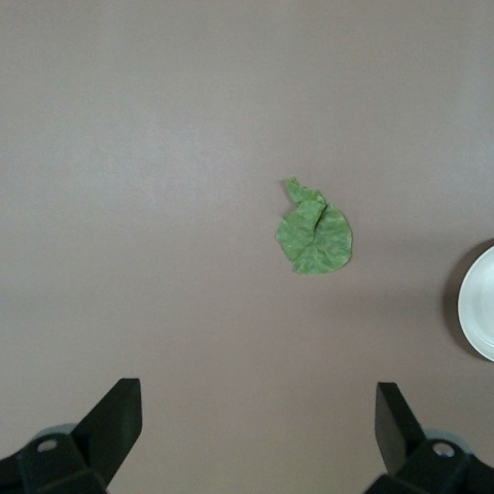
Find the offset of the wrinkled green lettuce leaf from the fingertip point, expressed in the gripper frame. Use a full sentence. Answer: Seen from the gripper's frame, the fingertips reach the wrinkled green lettuce leaf by moving 54 millimeters to the right, 47 millimeters up and 434 millimeters forward.
